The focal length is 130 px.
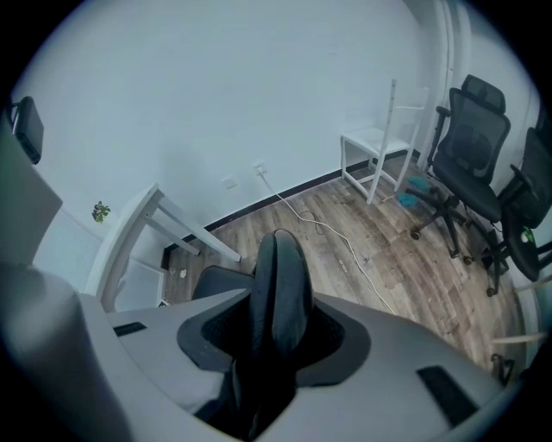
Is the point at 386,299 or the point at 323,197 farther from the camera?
the point at 323,197

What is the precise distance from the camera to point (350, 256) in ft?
2.49

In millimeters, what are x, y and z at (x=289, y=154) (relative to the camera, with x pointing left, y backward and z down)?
(-94, -895, -525)

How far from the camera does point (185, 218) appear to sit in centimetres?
55.3

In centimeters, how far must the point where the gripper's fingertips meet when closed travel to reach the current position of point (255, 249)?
90.7

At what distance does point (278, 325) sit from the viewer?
0.222 ft

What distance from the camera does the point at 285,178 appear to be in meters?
1.04

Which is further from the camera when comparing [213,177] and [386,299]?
[213,177]

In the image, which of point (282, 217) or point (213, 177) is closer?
point (213, 177)

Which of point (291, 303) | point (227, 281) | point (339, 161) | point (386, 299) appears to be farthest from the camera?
point (339, 161)

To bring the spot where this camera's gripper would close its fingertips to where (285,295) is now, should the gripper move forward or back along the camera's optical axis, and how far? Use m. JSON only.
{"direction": "back", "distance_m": 0.030}

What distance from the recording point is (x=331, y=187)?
111.3cm

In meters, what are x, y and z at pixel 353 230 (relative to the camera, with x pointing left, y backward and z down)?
(-0.545, -0.846, 0.034)

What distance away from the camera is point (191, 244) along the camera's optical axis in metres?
1.24

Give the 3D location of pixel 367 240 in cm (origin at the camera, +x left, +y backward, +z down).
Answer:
(-62.0, -77.4, 10.3)

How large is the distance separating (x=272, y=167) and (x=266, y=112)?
0.39 metres

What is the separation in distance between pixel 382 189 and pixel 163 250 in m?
2.34

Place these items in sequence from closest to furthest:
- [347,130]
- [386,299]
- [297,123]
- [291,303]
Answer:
[291,303] → [386,299] → [297,123] → [347,130]

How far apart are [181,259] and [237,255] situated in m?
0.76

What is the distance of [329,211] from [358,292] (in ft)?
2.00

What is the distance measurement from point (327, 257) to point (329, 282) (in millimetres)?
161

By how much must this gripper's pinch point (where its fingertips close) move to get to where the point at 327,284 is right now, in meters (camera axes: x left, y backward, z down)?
(-0.311, -0.607, 0.303)

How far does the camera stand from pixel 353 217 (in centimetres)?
89.6

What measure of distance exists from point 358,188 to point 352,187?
0.180 ft

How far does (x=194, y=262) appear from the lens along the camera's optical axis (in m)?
1.10

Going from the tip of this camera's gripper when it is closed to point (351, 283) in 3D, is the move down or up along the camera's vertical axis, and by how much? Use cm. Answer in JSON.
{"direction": "down", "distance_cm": 29.3}

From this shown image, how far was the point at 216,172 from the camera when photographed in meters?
0.84
